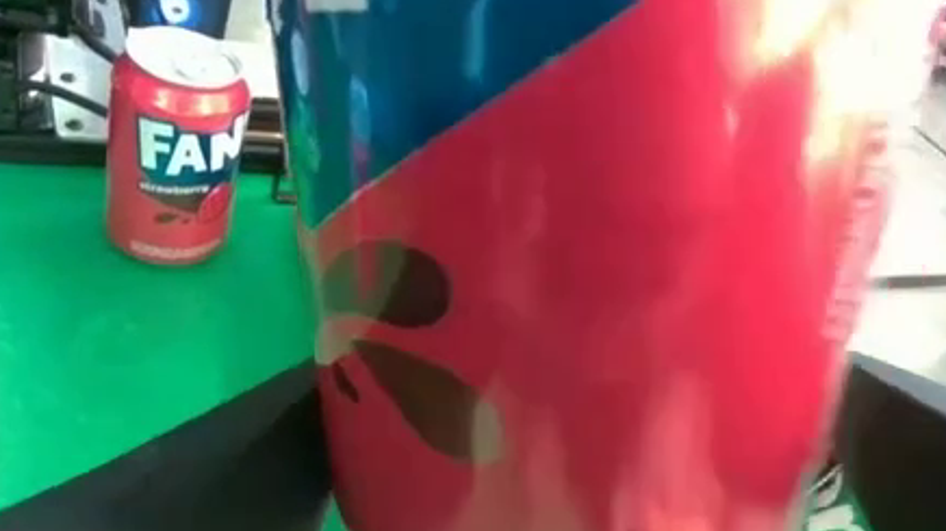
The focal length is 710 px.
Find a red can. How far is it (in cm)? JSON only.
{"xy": [181, 96], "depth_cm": 33.8}
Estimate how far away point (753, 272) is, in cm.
6.4
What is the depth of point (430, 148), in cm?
6.3
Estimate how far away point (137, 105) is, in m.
0.34
